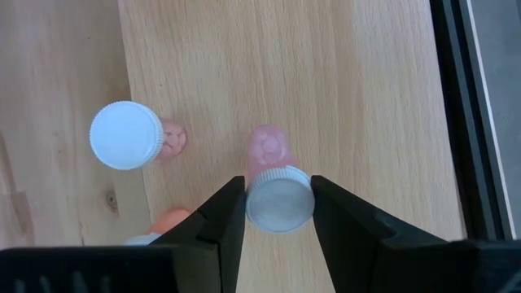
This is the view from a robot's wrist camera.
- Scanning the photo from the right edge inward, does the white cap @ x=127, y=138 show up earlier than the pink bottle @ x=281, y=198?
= no
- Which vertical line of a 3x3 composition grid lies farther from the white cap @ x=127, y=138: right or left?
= right
